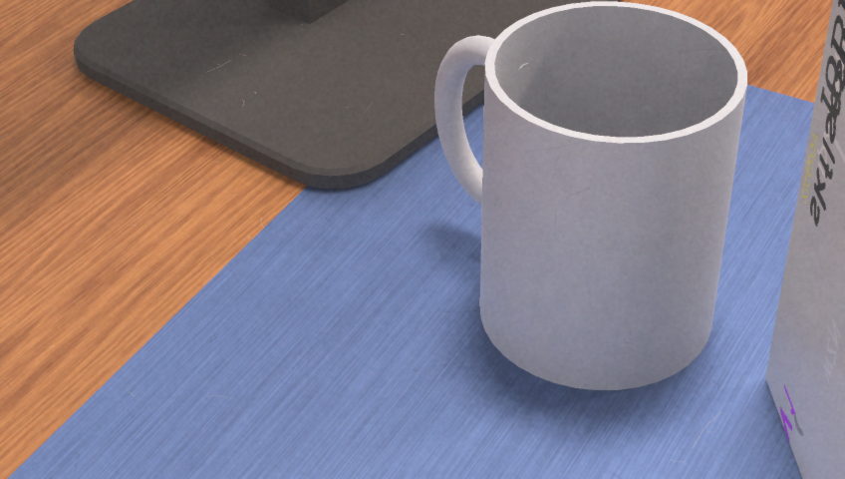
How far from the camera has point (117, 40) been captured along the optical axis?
0.683m

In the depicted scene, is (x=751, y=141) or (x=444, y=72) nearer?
(x=444, y=72)

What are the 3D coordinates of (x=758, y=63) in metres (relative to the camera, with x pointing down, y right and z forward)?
(-0.077, 0.147, 0.684)

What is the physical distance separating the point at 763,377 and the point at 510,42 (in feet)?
0.467

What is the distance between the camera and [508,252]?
1.671 feet

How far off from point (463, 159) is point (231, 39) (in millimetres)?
162

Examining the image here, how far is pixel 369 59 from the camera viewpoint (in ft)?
2.196

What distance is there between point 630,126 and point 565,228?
8.0 centimetres

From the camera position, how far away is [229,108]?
64.1cm

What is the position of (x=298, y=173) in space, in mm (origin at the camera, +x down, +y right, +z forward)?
(-26, -49, 612)

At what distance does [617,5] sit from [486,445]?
6.02 inches

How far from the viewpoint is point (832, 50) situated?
44.0 cm

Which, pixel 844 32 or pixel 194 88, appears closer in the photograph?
pixel 844 32

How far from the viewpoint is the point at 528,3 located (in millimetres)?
705

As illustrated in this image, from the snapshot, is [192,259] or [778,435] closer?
[778,435]

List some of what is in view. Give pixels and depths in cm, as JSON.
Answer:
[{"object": "mug", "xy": [599, 208], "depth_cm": 47.7}]

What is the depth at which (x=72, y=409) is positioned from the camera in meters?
0.520

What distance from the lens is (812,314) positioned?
1.549 ft
